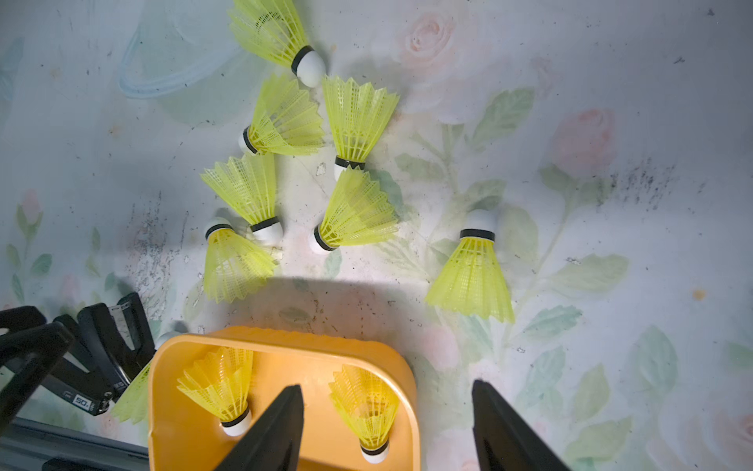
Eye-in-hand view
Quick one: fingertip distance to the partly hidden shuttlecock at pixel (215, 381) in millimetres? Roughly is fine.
About 232 mm.
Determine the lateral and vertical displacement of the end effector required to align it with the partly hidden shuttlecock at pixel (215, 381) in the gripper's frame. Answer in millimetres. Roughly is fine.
Left by 156 mm / down by 135 mm.
